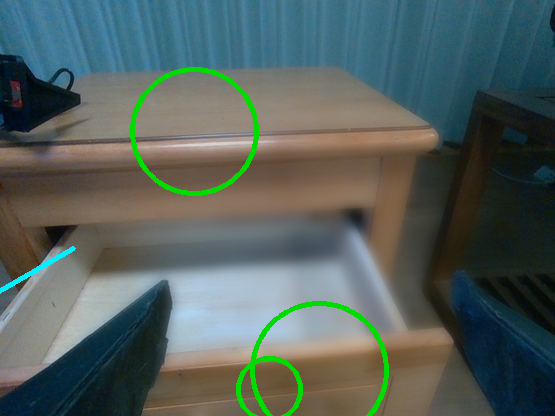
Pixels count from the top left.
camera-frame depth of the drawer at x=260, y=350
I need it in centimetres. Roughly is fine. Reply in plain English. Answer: Its depth is about 24 cm.
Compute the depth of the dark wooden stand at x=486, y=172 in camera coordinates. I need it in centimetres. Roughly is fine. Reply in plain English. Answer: Looks like 70 cm.
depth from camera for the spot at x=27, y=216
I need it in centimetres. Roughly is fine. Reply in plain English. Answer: Depth: 36 cm.
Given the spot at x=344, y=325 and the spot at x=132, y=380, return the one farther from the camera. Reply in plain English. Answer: It's the spot at x=344, y=325.
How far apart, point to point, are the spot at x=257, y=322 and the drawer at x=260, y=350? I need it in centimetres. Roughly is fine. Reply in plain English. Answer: I'd say 16 cm.
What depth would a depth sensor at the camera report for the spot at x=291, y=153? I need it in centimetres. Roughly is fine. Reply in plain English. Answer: 34 cm, roughly.
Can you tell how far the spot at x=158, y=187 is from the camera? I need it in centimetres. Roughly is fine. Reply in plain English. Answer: It's roughly 36 cm from the lens.
